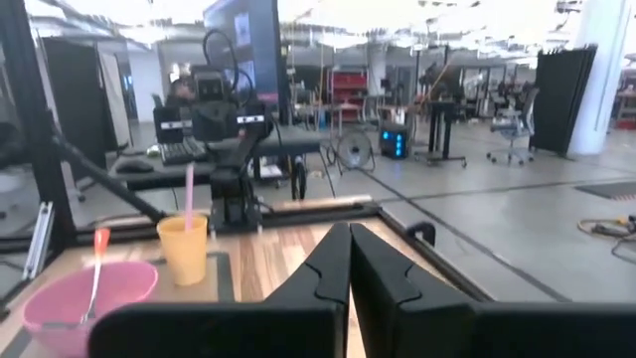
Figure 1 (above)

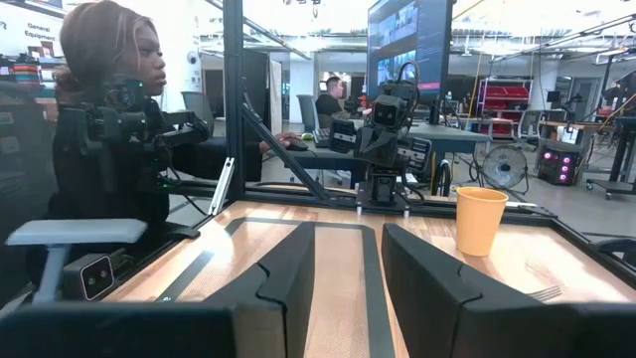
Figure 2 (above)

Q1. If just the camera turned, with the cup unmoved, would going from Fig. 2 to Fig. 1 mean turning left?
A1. no

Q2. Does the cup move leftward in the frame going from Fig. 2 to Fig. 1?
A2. yes

